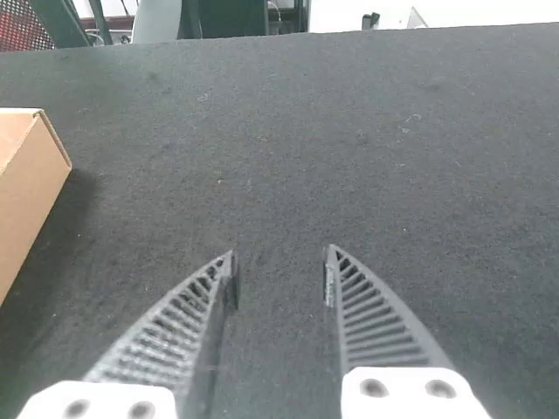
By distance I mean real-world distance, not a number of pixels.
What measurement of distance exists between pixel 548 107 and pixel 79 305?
14.91 inches

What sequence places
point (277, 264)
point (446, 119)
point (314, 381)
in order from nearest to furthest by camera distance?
point (314, 381)
point (277, 264)
point (446, 119)

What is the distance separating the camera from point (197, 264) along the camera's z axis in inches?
9.17

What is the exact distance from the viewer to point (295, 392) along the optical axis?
0.604ft

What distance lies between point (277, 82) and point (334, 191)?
0.487 ft

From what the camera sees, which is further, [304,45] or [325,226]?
[304,45]

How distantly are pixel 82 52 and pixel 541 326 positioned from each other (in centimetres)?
46.0

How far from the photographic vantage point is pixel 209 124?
32.6cm

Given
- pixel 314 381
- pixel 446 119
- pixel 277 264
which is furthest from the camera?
pixel 446 119

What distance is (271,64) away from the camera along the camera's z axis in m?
0.39

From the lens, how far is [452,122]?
319 mm

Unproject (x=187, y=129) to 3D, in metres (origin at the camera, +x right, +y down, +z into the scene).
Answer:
(-0.071, -0.061, 0.322)

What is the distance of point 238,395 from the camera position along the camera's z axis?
0.602ft

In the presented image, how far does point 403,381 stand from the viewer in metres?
0.08

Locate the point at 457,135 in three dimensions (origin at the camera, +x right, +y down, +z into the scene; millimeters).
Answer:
(142, -53, 307)

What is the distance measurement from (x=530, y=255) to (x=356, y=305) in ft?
0.58

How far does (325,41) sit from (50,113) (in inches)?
10.86

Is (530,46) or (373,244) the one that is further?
(530,46)

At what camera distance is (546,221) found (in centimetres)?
24.8

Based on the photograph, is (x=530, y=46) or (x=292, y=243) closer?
(x=292, y=243)

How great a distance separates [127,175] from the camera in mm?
288

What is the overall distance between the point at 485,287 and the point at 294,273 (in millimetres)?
105

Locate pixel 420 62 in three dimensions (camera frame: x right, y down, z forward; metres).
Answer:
(0.142, -0.138, 0.384)
